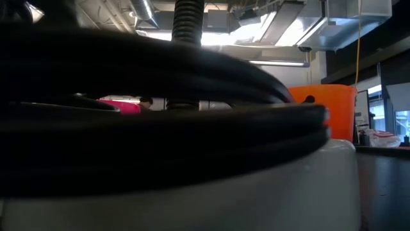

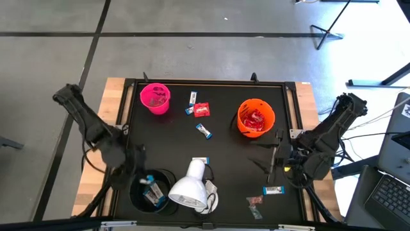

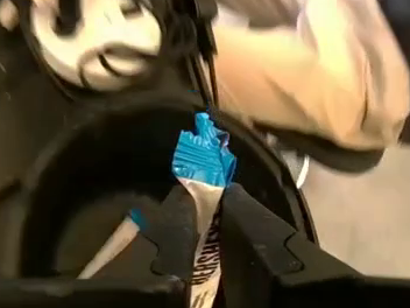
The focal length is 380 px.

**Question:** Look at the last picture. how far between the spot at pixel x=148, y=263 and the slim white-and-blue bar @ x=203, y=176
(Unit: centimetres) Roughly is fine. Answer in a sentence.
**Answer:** My estimate is 4 centimeters.

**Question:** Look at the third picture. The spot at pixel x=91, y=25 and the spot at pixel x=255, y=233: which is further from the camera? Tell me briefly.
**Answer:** the spot at pixel x=91, y=25

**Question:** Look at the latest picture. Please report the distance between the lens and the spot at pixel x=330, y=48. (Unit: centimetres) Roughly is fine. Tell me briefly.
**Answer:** Roughly 67 centimeters from the viewpoint.

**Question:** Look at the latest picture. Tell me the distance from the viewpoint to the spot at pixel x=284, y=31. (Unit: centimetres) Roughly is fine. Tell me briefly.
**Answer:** Depth: 68 centimeters.

